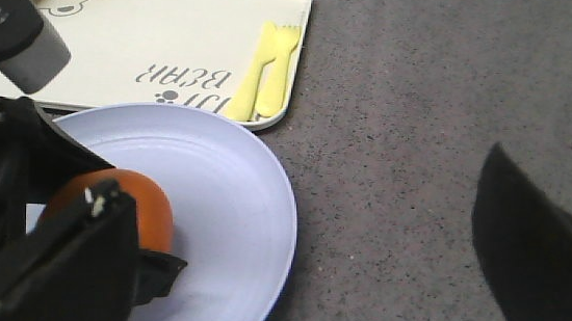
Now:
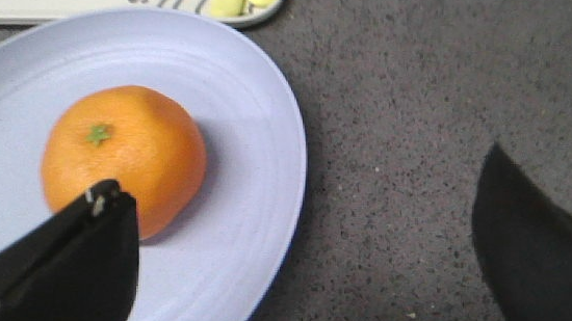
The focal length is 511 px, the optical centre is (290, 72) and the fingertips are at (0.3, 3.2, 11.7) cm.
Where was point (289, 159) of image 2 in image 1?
[281, 238]
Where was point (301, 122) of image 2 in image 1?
[294, 205]
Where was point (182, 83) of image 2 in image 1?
[196, 170]
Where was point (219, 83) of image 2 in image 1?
[227, 173]
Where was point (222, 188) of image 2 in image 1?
[222, 257]
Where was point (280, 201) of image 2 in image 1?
[271, 269]
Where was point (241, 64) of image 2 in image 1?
[248, 158]
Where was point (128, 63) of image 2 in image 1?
[152, 149]
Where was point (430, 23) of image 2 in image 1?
[402, 146]
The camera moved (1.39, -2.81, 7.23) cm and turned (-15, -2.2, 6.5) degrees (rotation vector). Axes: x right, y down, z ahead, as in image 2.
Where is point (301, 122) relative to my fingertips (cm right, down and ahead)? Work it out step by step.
Same point in image 1: (294, 205)
Lens distortion: small
Without the rotation = (294, 205) rotated by (15, 2.2, -6.5) degrees = (320, 66)
Disparity in y = 66 − 122 = -56 px
Pixels from centre = 66 − 72 = -6 px
Depth = (focal length × move down − pixels from centre × move ahead) / disparity = (511 × (-2.81) − (-6) × 7.23) / (-56) = (-1435.91 − (-43.38)) / (-56) = -1392.53 / (-56) = 24.9 cm
Right of the camera = (x − centre x) × depth / focal length = (301 − 290) × 24.9 / 511 = 0.5 cm
Down from the camera = (y − centre y) × depth / focal length = (122 − 72) × 24.9 / 511 = 2.4 cm
From the fingertips = (right, down, depth) − fingertips = (0.5, 2.4, 24.9) − (0.3, 3.2, 11.7) = (0.2, -0.8, 13.2) cm
Between the fingers? no
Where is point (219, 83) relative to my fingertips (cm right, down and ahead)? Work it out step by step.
Same point in image 1: (227, 173)
Lens distortion: small
Without the rotation = (227, 173) rotated by (15, 2.2, -6.5) degrees = (252, 43)
Disparity in y = 43 − 83 = -40 px
Pixels from centre = 43 − 72 = -29 px
Depth = (focal length × move down − pixels from centre × move ahead) / disparity = (511 × (-2.81) − (-29) × 7.23) / (-40) = (-1435.91 − (-209.67)) / (-40) = -1226.24 / (-40) = 30.7 cm
Right of the camera = (x − centre x) × depth / focal length = (219 − 290) × 30.7 / 511 = -4.3 cm
Down from the camera = (y − centre y) × depth / focal length = (83 − 72) × 30.7 / 511 = 0.7 cm
From the fingertips = (right, down, depth) − fingertips = (-4.3, 0.7, 30.7) − (0.3, 3.2, 11.7) = (-4.6, -2.5, 19.0) cm
Between the fingers? no
